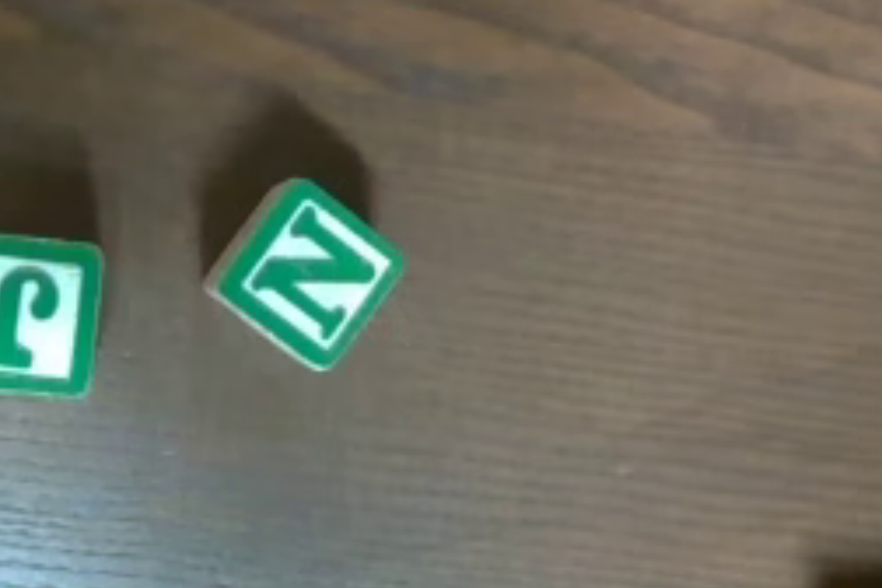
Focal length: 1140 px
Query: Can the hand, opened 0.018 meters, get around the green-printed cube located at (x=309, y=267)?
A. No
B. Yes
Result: A
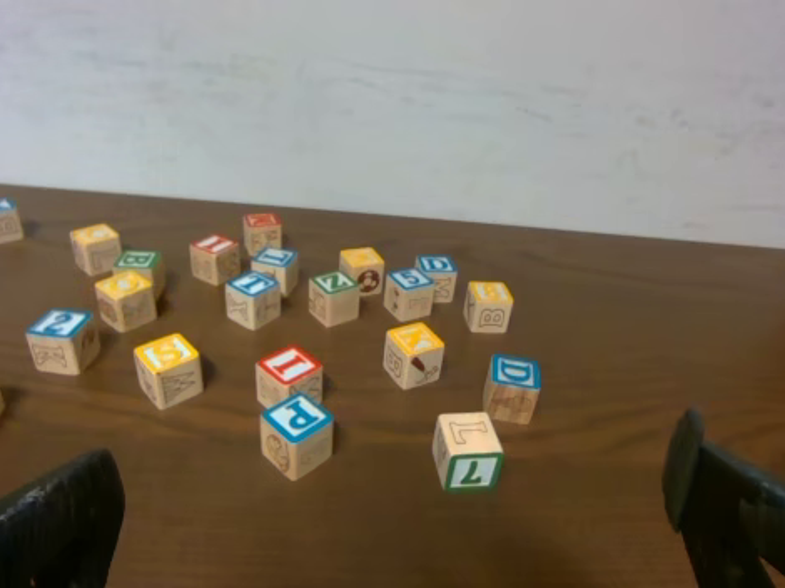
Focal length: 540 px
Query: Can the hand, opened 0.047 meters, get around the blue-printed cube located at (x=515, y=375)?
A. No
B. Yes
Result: B
